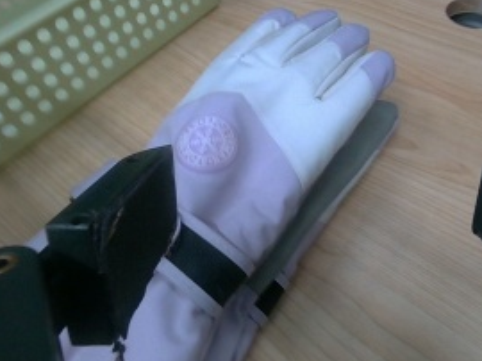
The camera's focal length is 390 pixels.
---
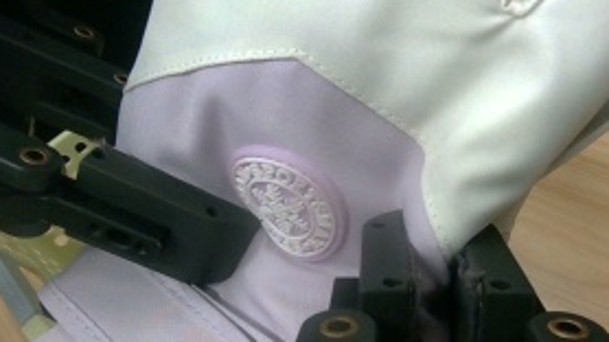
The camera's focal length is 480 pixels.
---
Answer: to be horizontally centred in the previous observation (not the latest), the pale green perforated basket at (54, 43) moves right.
